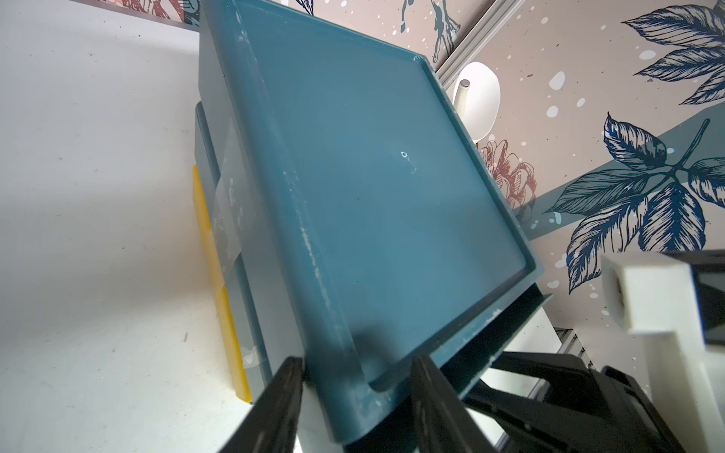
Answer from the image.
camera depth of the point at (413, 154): 168mm.
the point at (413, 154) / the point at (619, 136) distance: 623mm.
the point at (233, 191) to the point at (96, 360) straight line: 207mm.
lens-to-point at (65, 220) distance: 236mm.
